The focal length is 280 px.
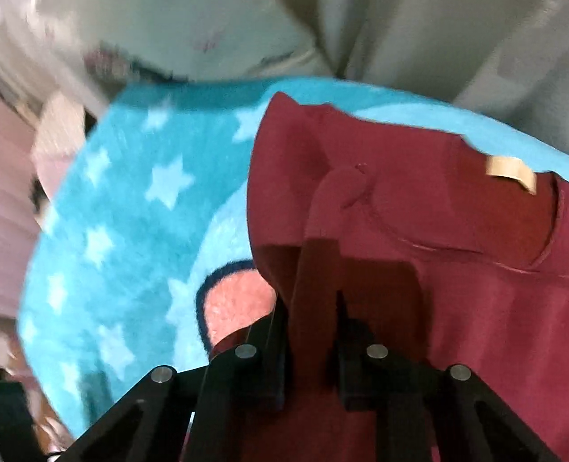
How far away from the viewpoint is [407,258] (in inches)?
5.34

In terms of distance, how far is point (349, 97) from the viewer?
0.706 ft

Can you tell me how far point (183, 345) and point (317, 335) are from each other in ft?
0.447

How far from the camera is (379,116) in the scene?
200mm

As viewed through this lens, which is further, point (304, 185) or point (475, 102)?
point (475, 102)

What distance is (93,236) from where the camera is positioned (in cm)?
24.8

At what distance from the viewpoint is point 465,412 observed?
0.143 ft

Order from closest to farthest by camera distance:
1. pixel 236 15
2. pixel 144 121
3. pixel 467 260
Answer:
1. pixel 467 260
2. pixel 236 15
3. pixel 144 121

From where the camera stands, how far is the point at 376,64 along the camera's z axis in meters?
0.234

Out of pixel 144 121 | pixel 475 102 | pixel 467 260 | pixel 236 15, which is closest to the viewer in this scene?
pixel 467 260

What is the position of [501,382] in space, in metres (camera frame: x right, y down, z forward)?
(0.111, 0.082, 0.093)

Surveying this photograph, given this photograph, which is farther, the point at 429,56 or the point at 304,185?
the point at 429,56

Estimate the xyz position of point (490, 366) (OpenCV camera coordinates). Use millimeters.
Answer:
(104, 72, 99)

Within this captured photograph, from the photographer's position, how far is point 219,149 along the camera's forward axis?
0.764 ft

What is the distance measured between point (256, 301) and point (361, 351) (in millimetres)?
113

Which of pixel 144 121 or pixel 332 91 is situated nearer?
pixel 332 91

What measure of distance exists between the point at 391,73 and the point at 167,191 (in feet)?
0.819

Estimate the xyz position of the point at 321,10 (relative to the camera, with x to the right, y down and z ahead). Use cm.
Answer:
(3.1, -21.2, 20.0)

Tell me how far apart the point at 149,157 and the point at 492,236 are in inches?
12.03

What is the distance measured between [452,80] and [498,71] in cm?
5.1

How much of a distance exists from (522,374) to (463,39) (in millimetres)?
257

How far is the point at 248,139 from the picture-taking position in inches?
8.95

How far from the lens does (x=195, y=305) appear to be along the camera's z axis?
0.190 m
